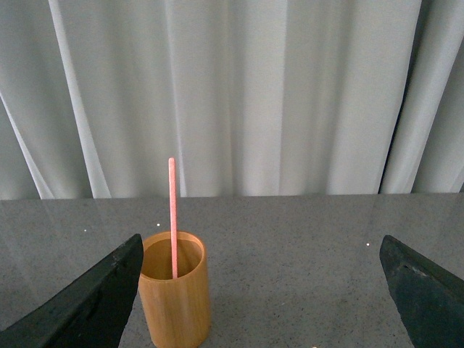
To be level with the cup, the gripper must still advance twelve centimetres.
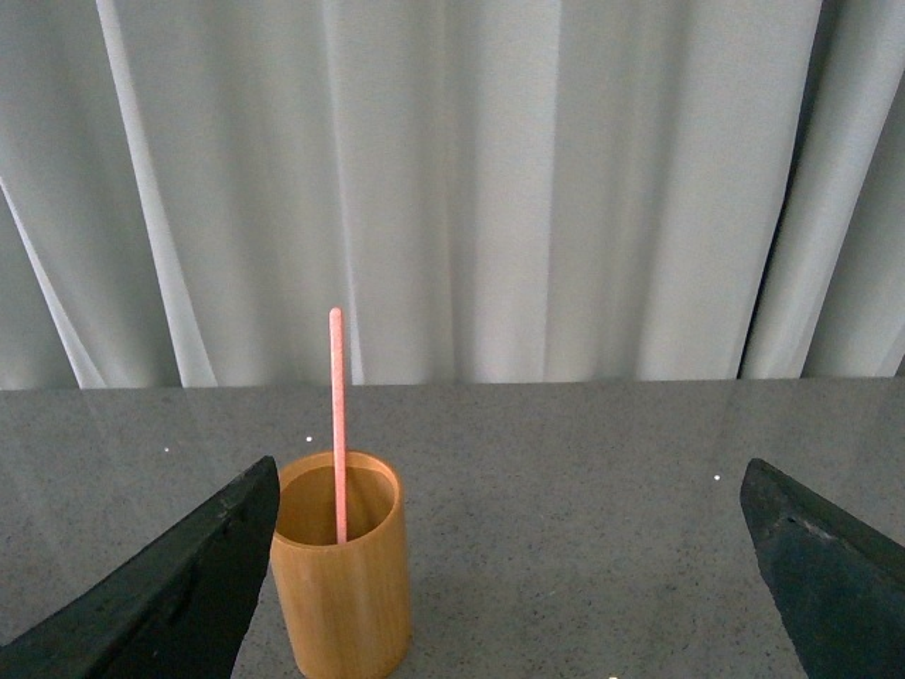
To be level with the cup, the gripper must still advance twelve centimetres.
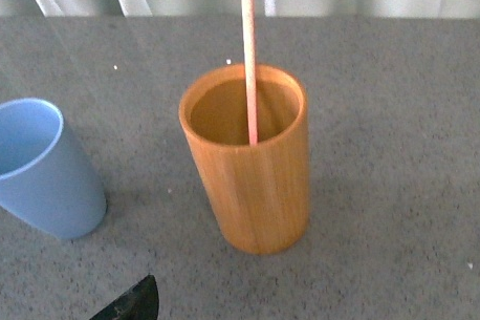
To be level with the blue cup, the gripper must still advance twenty-three centimetres.
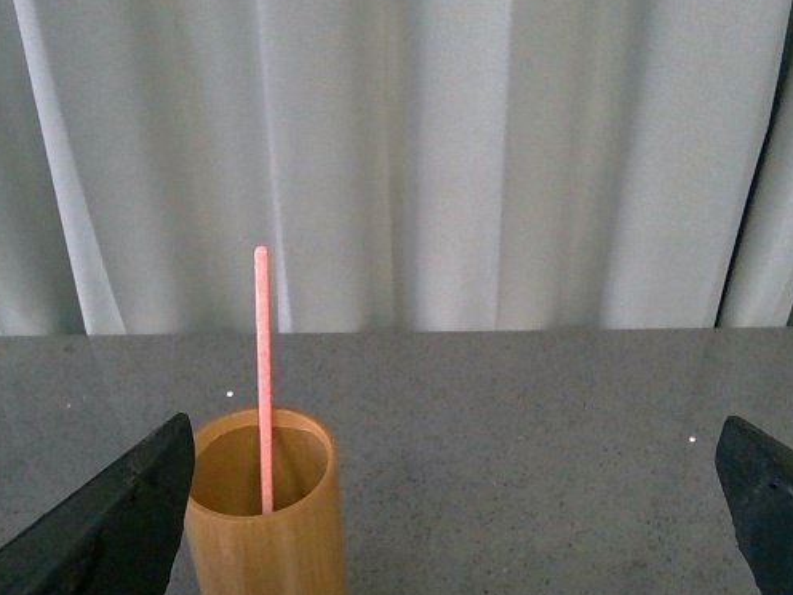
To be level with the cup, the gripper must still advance twelve centimetres.
